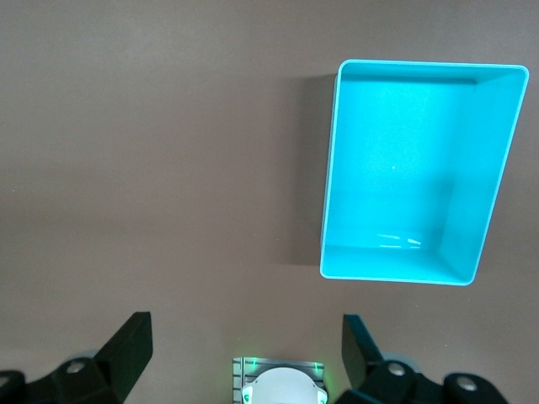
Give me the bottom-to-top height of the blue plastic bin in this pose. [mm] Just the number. 105
